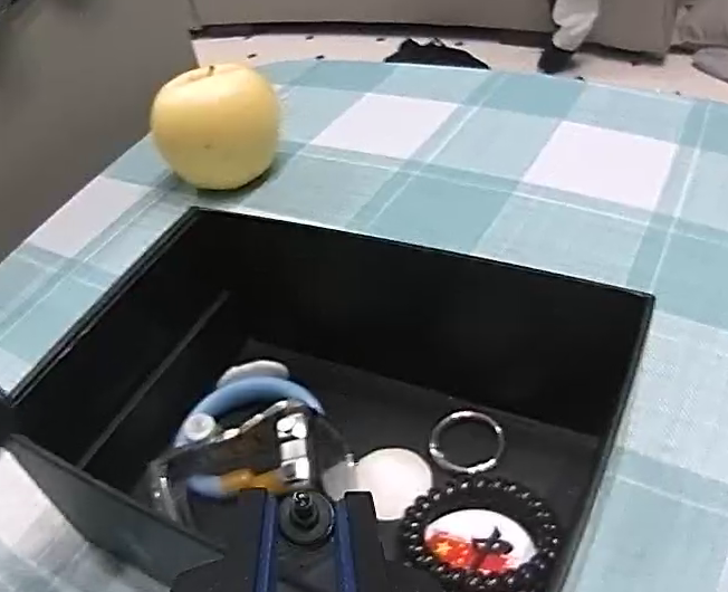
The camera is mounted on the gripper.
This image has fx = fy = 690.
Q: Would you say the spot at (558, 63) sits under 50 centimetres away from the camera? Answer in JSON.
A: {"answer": false}
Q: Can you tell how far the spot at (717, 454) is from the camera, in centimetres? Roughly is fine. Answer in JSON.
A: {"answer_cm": 23}
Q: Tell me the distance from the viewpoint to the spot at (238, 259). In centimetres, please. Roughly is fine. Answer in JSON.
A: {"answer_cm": 26}
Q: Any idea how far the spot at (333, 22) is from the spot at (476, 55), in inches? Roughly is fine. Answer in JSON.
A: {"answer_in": 17}
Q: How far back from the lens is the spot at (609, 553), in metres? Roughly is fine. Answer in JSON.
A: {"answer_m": 0.21}
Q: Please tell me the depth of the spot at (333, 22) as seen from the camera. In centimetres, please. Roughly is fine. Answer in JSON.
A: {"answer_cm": 160}
